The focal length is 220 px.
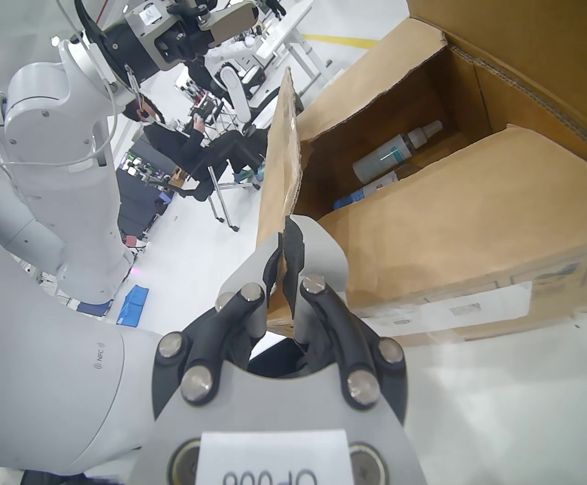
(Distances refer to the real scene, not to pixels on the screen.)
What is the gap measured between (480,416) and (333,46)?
11.041ft

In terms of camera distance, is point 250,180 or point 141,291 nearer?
point 250,180

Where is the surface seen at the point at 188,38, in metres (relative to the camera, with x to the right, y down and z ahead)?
(-0.087, -0.188, 0.198)

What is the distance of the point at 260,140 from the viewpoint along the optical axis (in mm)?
2217

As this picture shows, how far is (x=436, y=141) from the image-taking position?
0.935 ft

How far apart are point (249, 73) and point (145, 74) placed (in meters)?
5.12

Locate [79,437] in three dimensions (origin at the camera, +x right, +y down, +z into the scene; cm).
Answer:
(-26.1, 26.1, 25.7)

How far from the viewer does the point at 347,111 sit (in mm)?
224

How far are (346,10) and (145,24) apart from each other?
389.7 cm

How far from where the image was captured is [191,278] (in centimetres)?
234.4

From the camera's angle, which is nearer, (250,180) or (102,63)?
(102,63)

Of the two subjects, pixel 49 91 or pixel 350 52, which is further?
pixel 350 52

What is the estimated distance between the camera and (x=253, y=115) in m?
2.27

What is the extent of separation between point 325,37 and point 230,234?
117.35 inches

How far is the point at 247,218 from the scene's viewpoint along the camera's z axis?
2.09 metres

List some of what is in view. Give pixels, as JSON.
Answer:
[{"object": "clear bottle", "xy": [391, 155]}]

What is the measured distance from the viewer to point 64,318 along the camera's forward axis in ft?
0.97

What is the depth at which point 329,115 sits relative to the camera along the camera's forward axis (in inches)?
9.64
